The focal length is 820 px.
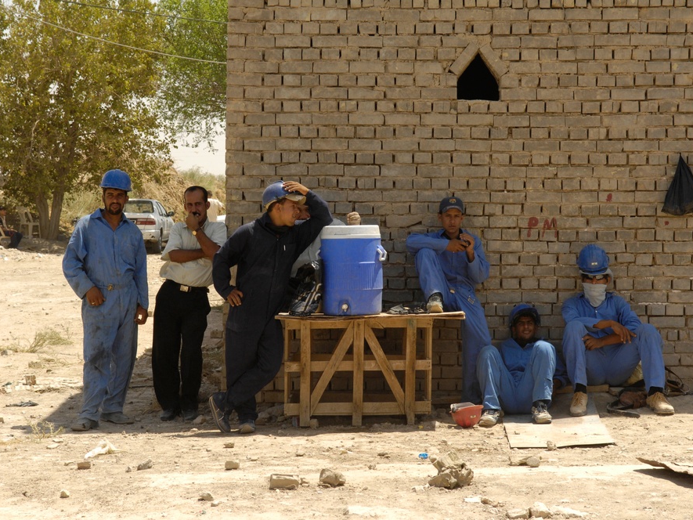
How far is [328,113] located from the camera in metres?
6.62

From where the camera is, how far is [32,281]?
16089 millimetres

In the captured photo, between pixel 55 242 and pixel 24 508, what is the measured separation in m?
20.6

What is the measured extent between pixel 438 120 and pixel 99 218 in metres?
2.77

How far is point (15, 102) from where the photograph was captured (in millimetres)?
21819

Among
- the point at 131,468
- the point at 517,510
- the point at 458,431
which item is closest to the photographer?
the point at 517,510

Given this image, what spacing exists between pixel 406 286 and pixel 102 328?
239cm

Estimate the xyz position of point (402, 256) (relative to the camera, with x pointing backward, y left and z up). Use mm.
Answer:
(-6644, -452, 29)

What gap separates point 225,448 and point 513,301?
267cm

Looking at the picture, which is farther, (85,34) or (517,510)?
(85,34)

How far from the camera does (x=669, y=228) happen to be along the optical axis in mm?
6655

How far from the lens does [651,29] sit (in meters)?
6.60

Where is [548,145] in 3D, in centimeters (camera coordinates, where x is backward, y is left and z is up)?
(-662, -164, 93)

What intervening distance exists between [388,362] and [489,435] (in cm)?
91

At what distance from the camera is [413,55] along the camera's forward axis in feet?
21.6

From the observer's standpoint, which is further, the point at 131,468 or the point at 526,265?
the point at 526,265

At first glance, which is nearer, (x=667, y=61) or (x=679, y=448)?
(x=679, y=448)

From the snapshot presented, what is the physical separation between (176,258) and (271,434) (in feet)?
4.93

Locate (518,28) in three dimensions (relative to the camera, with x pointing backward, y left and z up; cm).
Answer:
(-659, -139, 187)

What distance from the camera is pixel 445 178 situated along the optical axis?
663 centimetres

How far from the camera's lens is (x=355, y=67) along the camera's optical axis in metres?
6.59

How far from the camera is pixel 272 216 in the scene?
5.88 m

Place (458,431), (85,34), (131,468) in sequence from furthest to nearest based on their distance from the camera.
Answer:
(85,34) > (458,431) > (131,468)
